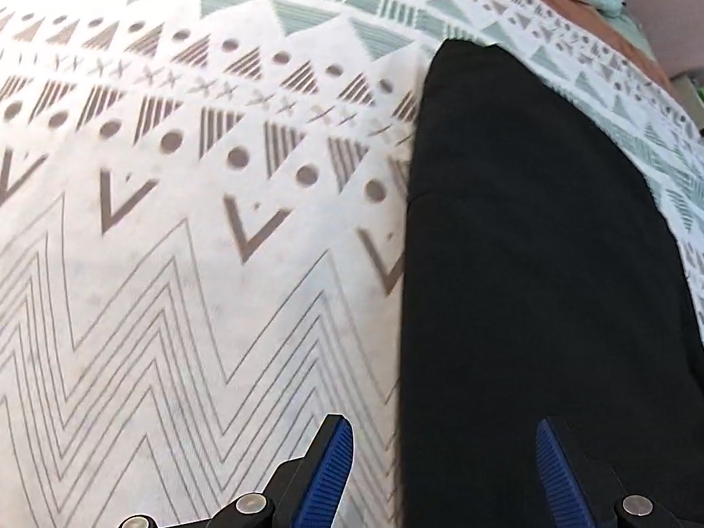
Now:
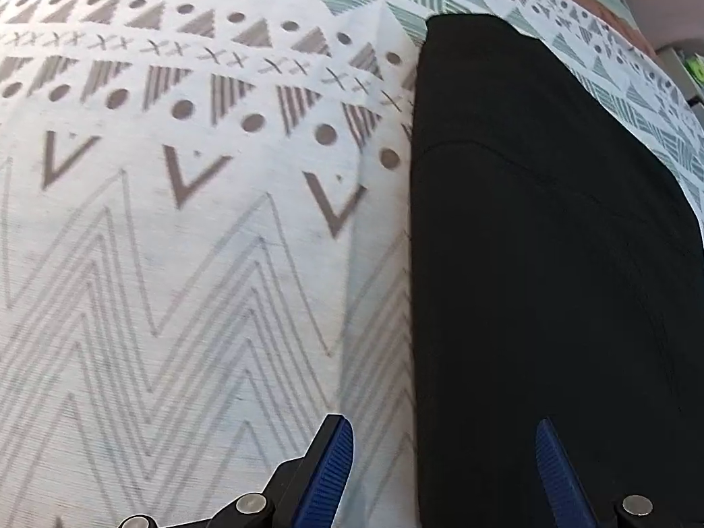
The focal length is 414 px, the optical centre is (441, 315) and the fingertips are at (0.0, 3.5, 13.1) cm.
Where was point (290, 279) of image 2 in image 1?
[350, 332]
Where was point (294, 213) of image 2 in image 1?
[351, 269]
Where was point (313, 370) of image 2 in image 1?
[371, 416]
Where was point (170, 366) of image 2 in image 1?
[242, 412]
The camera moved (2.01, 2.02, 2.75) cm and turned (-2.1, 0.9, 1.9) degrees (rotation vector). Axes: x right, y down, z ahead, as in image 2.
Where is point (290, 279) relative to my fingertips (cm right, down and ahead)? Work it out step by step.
Same point in image 1: (350, 332)
Lens distortion: too large to triangulate
Depth by eye ~ 18.8 cm
Right of the camera ~ -7.2 cm
Down from the camera ~ -1.7 cm
Offset = (right, down, depth) - fingertips = (-7.2, -1.7, 18.8) - (0.0, 3.5, 13.1) = (-7.2, -5.2, 5.7) cm
Would the fingertips close on that exact spot? no
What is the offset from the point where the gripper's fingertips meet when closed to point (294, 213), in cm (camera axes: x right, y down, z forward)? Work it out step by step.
Same point in image 1: (351, 269)
Lens distortion: too large to triangulate
Depth by eye ~ 19.9 cm
Right of the camera ~ -7.6 cm
Down from the camera ~ -5.2 cm
Offset = (right, down, depth) - fingertips = (-7.6, -5.2, 19.9) - (0.0, 3.5, 13.1) = (-7.6, -8.7, 6.8) cm
Would the fingertips close on that exact spot? no
